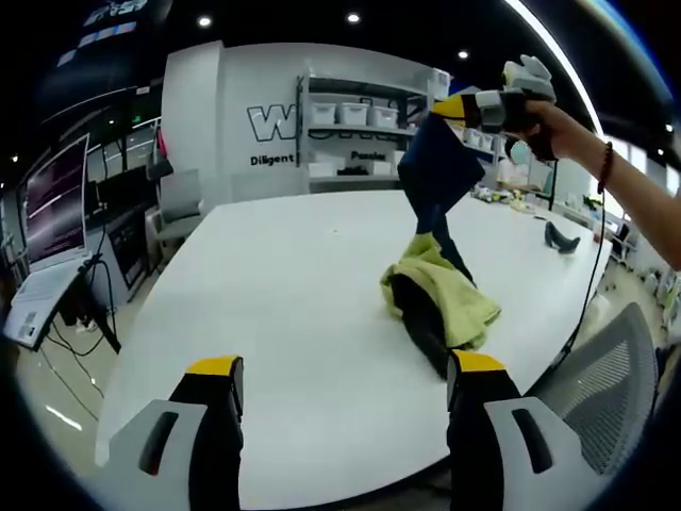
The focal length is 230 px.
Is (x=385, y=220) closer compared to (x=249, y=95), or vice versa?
(x=385, y=220)

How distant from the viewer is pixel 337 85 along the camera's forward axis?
2.025 meters

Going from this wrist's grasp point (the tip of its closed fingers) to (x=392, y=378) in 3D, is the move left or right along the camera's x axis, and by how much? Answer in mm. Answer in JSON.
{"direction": "right", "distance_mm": 57}

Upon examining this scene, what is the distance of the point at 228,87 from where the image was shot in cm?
184.7

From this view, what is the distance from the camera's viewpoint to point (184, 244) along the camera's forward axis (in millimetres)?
579

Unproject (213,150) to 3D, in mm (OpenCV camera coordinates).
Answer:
(-1425, -1126, 1942)

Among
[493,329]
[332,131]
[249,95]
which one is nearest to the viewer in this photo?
[493,329]

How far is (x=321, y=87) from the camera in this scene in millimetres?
2074

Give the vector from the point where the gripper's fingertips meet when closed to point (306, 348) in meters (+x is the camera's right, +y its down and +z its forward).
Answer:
(-0.048, 0.071, 0.150)

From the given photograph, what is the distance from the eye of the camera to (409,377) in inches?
9.11

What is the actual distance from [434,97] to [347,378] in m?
3.051

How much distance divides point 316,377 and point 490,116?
37.3 cm

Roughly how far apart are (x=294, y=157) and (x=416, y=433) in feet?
9.342

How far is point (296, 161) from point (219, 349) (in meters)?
2.697

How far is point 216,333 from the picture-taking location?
281mm

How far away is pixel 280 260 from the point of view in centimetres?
49.3

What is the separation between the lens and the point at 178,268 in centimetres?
44.6

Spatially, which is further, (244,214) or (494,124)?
(244,214)

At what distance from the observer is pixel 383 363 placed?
252 millimetres

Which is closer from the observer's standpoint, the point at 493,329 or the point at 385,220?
the point at 493,329

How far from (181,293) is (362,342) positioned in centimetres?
36.1

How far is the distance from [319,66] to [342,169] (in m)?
1.487

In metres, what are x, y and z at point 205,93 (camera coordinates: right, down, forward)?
(-1.511, -1.753, 1.611)

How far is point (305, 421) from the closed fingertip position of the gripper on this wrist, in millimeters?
136

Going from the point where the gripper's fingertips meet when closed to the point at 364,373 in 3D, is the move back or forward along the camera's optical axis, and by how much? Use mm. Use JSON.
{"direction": "forward", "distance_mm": 116}

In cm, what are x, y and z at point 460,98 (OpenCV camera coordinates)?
(14.2, -19.4, 20.2)

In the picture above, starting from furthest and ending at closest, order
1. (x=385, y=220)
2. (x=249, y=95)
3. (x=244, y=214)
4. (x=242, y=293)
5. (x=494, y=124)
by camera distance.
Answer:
(x=249, y=95)
(x=244, y=214)
(x=385, y=220)
(x=242, y=293)
(x=494, y=124)
